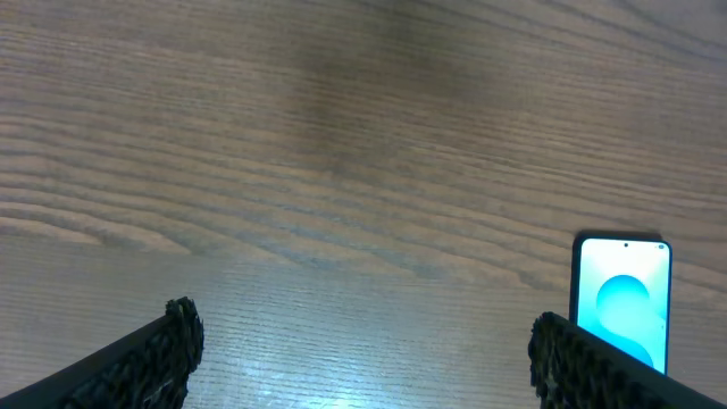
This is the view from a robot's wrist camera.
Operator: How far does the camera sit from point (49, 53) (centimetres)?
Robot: roughly 25.4 centimetres
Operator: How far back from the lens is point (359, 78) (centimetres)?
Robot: roughly 27.2 centimetres
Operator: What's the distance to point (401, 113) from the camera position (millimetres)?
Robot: roughly 274 millimetres
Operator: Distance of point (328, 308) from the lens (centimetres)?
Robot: roughly 26.7 centimetres
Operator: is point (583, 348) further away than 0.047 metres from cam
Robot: yes
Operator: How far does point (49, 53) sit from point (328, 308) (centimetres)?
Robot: roughly 26.4 centimetres
